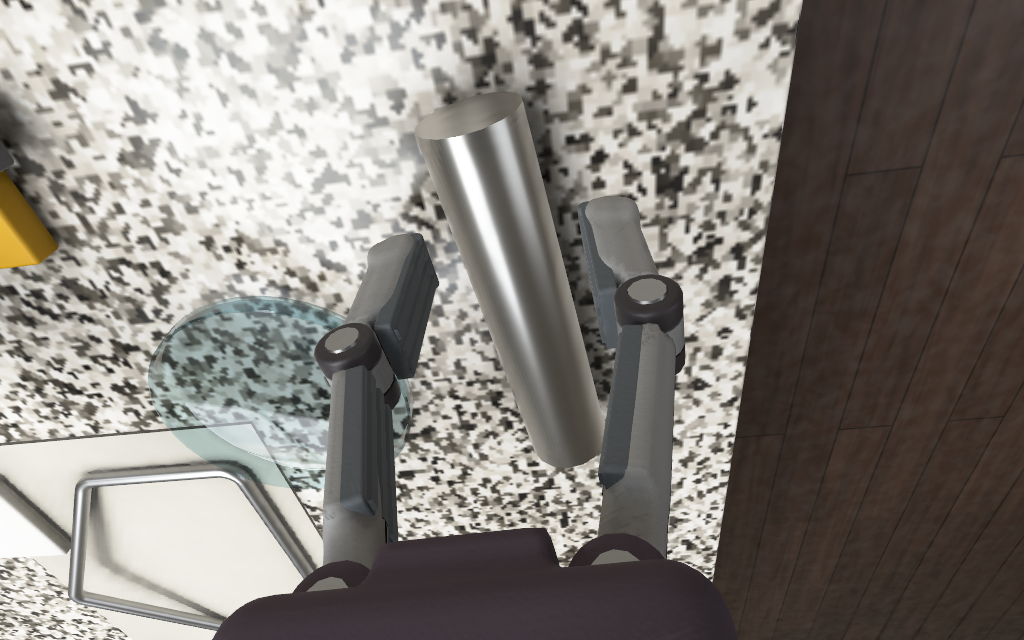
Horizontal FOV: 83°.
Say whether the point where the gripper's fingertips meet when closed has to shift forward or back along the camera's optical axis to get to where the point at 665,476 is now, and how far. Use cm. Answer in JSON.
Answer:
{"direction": "back", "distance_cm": 5.1}

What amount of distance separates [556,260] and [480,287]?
29mm

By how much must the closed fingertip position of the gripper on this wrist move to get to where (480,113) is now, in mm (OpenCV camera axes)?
(-8, -55, 51)

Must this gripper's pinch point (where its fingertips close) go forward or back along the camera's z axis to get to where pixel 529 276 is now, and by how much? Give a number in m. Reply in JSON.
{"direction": "forward", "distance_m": 0.072}

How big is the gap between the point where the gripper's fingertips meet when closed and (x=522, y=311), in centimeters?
8.0

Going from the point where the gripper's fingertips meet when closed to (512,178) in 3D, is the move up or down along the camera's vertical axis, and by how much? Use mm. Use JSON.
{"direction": "up", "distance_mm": 35}

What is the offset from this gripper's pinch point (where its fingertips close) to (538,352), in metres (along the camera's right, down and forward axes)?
(0.012, 0.022, 0.092)

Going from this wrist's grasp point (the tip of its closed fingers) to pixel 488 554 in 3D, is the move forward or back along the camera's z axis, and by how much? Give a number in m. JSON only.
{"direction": "back", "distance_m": 0.066}

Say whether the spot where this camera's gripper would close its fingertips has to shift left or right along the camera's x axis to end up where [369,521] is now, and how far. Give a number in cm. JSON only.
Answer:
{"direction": "left", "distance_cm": 1.8}

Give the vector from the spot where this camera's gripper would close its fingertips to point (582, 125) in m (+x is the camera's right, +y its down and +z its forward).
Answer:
(0.027, -0.059, 0.073)

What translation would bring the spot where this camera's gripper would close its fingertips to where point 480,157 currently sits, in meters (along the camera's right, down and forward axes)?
(-0.008, -0.040, 0.044)

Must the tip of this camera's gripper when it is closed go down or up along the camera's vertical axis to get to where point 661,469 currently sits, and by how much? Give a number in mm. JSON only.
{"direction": "down", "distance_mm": 29}

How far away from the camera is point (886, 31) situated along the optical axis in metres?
0.954

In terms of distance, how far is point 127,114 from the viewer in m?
0.202

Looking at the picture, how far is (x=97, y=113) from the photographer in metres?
0.202

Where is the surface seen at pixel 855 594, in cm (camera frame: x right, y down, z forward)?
(126.1, 100.7, 211.6)

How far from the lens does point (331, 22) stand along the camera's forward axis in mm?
183

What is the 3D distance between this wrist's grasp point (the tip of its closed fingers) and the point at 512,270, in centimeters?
6.9

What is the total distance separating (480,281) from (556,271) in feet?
0.091

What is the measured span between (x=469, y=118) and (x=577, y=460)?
157 millimetres
